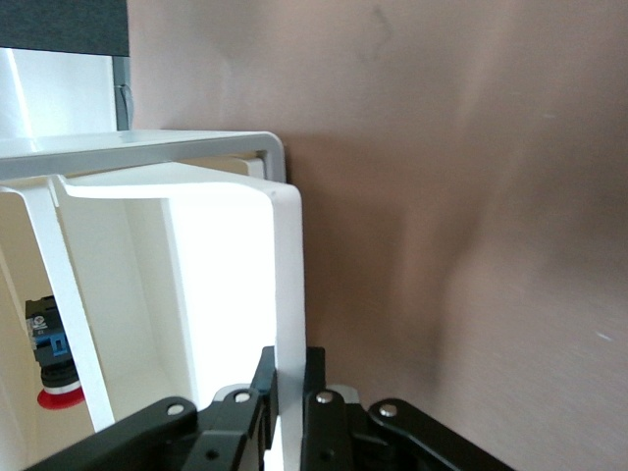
I need the actual distance from the surface at (x=345, y=108) to the drawer at (x=287, y=285), not the on-screen one. I need it in centimeters.
Approximately 13.5 cm
I'd like to know the distance between the surface at (x=555, y=125) and the surface at (x=522, y=79). I need it in centimeters.
Approximately 2.2 cm
Please tell me the depth of the drawer at (x=287, y=285) as seen from the camera. I need it in centimeters.
Approximately 13.7 cm
Give me the range from the camera to the surface at (x=81, y=346). I need it in centimeters.
Approximately 23.4 cm
Tell me which of the surface at (x=345, y=108) and the surface at (x=287, y=419) sits nearer to the lens.
The surface at (x=287, y=419)
What is the depth value of the surface at (x=362, y=80) in centimeters?
Approximately 21.4 cm
Please report the distance between the lens and the surface at (x=175, y=392). I need it in centimeters.
Approximately 41.7 cm
How far would I have to move to get from the surface at (x=287, y=419) to the surface at (x=175, y=392) in a straight line in centimeters?
Approximately 32.1 cm
